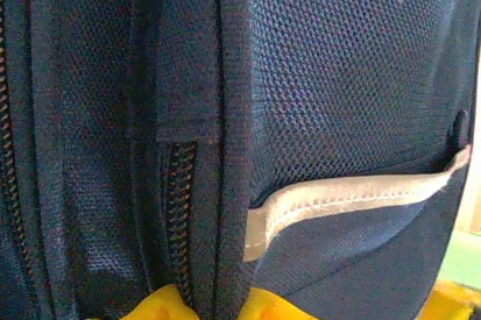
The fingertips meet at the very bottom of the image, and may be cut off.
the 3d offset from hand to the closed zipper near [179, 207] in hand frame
8mm left; 25mm up; 2mm forward
